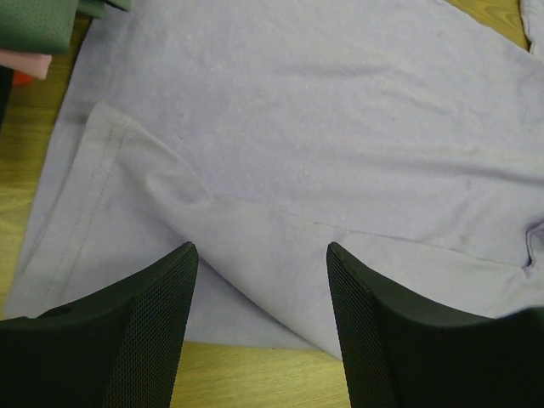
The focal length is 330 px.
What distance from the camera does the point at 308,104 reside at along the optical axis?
26.1 centimetres

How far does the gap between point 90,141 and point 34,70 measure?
5.1cm

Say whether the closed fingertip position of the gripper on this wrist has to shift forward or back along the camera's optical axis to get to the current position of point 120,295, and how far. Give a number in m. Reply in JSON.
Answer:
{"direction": "back", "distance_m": 0.062}

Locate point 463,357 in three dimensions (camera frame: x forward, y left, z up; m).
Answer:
(0.047, -0.027, -0.021)

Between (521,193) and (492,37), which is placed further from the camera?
(492,37)

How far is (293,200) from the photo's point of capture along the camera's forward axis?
9.53 inches

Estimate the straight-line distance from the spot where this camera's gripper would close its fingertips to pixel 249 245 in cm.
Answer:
7.5

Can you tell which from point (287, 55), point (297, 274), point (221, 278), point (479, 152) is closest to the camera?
point (221, 278)

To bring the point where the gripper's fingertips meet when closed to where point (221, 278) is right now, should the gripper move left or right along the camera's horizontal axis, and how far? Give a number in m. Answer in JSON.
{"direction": "left", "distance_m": 0.027}

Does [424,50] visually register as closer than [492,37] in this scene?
Yes

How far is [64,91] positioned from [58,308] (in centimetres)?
16.9

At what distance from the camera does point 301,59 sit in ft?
0.869

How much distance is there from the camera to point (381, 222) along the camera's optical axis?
0.882 feet

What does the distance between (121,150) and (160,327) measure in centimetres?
13.8

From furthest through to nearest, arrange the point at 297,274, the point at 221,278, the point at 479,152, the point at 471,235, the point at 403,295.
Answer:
the point at 479,152 > the point at 471,235 > the point at 297,274 > the point at 221,278 > the point at 403,295

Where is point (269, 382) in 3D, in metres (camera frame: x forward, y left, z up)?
(0.215, 0.003, -0.113)

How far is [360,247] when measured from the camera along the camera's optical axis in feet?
0.843

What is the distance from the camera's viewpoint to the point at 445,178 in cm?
30.4

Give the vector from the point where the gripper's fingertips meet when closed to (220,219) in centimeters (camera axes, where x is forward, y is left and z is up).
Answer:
(6.9, 2.9, 1.1)

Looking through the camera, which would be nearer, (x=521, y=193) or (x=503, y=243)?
(x=503, y=243)

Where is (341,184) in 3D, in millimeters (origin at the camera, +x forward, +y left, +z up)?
(260, -52, 19)

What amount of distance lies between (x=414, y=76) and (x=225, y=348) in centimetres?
28.7

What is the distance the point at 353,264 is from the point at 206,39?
201 mm

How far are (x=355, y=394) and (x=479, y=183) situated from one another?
296 millimetres

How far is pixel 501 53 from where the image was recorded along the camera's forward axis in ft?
1.213

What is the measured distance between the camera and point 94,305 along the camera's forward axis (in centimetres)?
7.9

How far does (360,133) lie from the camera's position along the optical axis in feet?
0.904
